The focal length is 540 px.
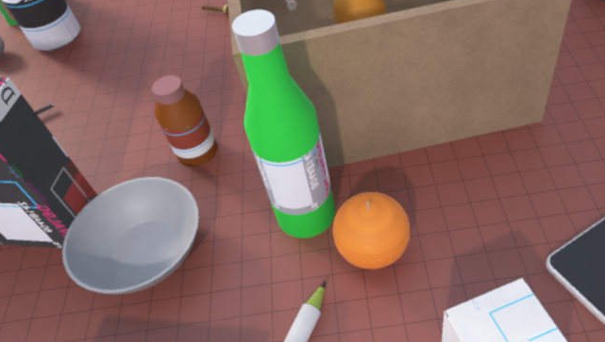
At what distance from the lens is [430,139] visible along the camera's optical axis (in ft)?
1.897

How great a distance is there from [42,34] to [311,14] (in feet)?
1.255

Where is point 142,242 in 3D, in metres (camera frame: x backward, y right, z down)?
(-0.562, -0.162, 0.073)

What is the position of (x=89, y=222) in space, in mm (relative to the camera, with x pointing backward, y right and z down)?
(-558, -212, 52)

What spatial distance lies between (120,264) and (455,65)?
379 millimetres

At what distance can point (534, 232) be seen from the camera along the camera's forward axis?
497 mm

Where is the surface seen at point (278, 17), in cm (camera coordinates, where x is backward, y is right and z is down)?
(-78.0, -3.3, -22.0)

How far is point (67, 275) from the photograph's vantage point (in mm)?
556

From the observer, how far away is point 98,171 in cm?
64.4

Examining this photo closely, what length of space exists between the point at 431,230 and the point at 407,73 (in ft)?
0.497

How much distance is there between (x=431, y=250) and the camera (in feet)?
1.652

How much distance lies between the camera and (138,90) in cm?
72.8

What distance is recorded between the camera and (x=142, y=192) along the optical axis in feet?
1.885

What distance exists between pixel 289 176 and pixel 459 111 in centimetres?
20.5

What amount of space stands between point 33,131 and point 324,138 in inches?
10.46

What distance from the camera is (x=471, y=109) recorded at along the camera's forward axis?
1.811 feet

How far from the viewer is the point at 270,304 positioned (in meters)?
0.497

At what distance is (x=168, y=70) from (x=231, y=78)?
0.096 meters
